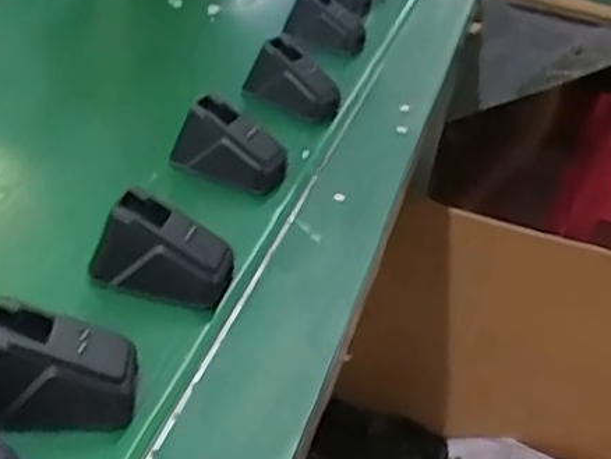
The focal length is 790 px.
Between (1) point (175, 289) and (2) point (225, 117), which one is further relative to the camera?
(2) point (225, 117)

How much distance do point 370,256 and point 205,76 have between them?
4.256ft

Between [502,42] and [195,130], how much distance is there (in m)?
0.537

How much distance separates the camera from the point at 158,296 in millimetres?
396

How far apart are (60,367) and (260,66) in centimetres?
32.7

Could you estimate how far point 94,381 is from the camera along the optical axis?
320 millimetres

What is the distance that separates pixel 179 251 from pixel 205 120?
4.99 inches

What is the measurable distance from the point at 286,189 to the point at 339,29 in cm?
25.3

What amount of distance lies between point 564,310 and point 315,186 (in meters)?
0.424

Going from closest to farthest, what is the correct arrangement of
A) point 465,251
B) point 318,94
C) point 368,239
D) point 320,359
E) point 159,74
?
point 320,359, point 368,239, point 318,94, point 465,251, point 159,74

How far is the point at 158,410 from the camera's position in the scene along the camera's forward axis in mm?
341

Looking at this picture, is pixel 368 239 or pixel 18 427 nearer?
pixel 18 427

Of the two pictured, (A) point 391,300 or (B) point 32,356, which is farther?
(A) point 391,300

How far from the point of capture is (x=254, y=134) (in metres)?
0.485

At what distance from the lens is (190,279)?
1.277 feet

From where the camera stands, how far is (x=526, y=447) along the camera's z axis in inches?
35.76

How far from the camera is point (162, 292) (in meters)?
0.395

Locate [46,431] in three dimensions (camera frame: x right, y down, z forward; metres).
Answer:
(-0.106, 0.083, 0.321)

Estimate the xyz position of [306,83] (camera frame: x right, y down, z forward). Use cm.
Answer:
(0.0, -10.7, 57.6)

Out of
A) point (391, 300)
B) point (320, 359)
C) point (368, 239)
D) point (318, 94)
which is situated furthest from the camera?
point (391, 300)

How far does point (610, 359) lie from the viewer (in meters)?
0.873

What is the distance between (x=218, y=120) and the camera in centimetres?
48.6

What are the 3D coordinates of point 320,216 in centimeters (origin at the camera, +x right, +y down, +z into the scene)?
(0.9, -0.8, 47.1)
